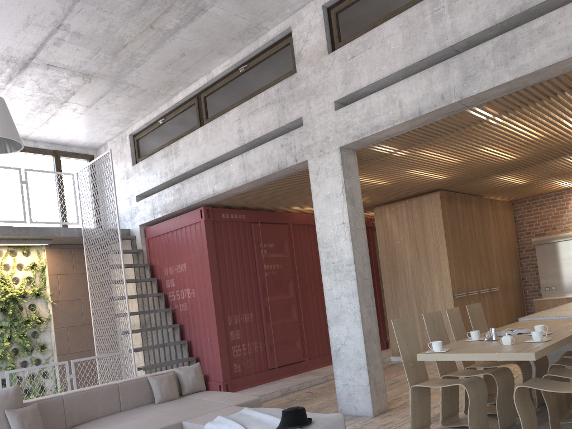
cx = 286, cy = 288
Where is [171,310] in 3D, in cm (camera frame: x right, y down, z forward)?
(-204, 39, 870)

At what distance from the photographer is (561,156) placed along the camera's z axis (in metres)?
7.88

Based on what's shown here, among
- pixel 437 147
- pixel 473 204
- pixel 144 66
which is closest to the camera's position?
pixel 437 147

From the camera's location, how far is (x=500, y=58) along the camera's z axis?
14.9ft

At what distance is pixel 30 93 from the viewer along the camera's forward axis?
7.49 m

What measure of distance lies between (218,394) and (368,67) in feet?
13.6

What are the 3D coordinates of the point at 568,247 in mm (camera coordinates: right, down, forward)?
(6289, -904, 10910)

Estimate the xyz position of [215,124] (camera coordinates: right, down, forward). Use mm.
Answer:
(-1072, -2507, 7488)

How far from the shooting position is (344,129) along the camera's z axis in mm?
5822

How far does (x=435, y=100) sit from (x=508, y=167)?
152 inches

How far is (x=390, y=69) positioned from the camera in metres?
5.35

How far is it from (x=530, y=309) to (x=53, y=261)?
423 inches

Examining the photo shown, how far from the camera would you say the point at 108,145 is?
390 inches

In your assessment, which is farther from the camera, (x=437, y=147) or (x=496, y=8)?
(x=437, y=147)

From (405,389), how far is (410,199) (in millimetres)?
4105

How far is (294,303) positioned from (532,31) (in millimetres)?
5954

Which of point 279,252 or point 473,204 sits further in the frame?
point 473,204

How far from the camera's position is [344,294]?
5984 millimetres

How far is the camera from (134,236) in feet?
30.8

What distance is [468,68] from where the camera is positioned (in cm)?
475

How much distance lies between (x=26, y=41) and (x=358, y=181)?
4.53 meters

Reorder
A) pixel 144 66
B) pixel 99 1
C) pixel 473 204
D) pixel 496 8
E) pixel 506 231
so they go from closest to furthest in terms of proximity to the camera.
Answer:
pixel 496 8 < pixel 99 1 < pixel 144 66 < pixel 473 204 < pixel 506 231

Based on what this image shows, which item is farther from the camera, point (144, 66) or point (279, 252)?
point (279, 252)
